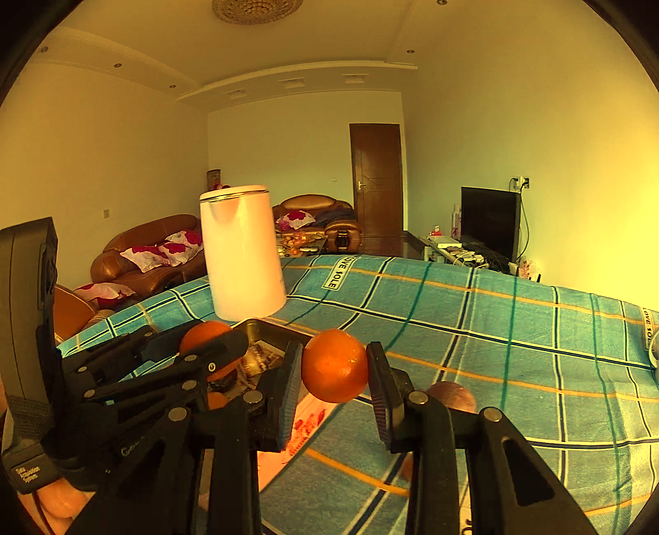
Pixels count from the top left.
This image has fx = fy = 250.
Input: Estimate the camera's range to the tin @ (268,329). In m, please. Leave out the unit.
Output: 0.311
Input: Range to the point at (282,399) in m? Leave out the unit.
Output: 0.080
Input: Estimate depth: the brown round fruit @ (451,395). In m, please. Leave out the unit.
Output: 0.175
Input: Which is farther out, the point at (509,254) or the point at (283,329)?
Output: point at (509,254)
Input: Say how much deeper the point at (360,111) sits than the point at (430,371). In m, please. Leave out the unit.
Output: 3.329
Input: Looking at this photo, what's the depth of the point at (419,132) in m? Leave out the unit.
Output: 3.055
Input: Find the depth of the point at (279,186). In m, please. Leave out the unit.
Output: 4.025
